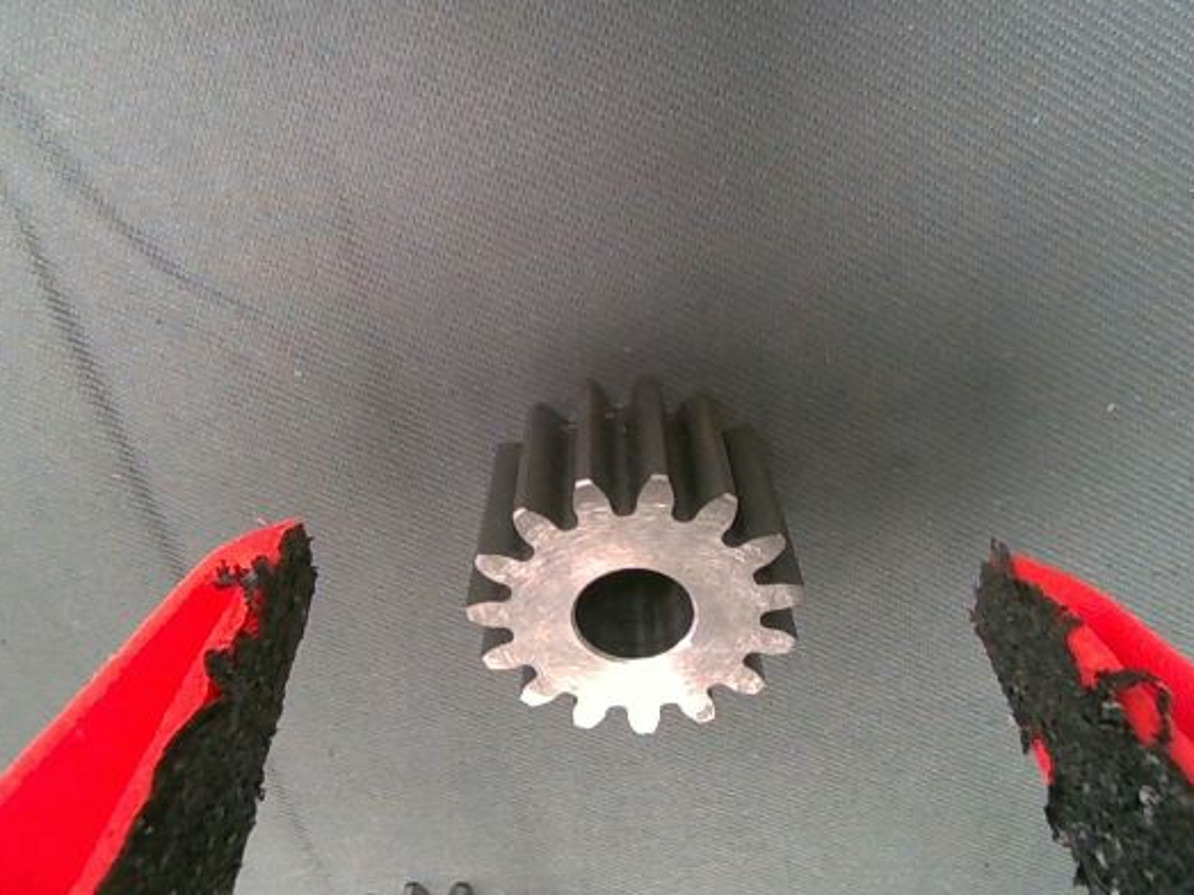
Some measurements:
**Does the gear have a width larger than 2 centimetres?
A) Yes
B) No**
A

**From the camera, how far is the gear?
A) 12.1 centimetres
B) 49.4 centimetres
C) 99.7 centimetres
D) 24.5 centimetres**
A

